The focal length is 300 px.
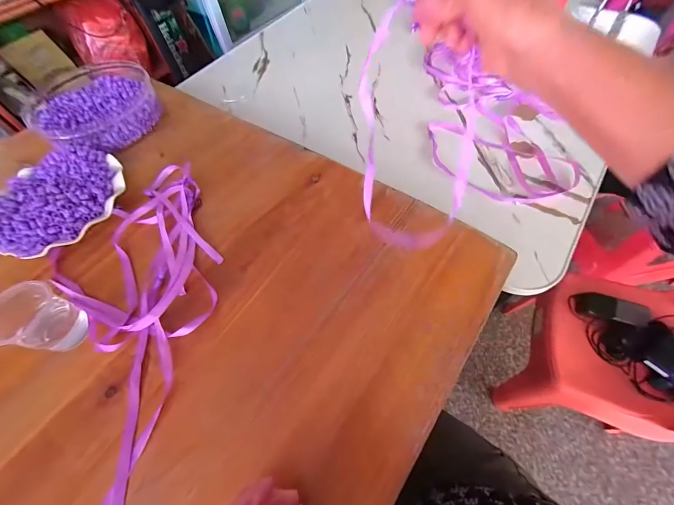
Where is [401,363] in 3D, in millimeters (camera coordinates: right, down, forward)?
(66, 115, 303)

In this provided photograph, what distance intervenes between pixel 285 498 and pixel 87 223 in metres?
0.402

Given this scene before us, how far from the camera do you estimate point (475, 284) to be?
336 millimetres

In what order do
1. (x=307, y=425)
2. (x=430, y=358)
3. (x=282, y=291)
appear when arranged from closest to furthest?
(x=307, y=425) → (x=430, y=358) → (x=282, y=291)

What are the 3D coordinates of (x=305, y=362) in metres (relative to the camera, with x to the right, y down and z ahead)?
(-0.032, 0.112, 0.301)

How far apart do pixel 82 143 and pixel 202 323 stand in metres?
0.388

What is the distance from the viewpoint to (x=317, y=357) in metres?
0.304

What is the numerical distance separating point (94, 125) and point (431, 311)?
0.626m

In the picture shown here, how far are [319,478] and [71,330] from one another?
30.8 cm

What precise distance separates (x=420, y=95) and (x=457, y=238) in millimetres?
359

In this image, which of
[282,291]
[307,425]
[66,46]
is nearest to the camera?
[307,425]

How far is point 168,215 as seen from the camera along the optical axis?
0.400 m

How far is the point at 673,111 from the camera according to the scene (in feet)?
0.572

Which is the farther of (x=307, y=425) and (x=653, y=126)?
(x=307, y=425)

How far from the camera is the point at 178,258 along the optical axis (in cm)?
36.5

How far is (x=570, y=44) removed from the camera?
0.190 metres

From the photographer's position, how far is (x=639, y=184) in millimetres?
202

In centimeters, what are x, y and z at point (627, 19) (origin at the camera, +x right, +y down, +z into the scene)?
(65.8, -52.6, 66.8)

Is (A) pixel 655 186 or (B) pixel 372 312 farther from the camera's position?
(B) pixel 372 312

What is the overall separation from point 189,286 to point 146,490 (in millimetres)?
192

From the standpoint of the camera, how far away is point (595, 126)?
0.670ft

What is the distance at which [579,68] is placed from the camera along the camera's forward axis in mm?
192

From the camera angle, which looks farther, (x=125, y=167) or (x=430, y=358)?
(x=125, y=167)
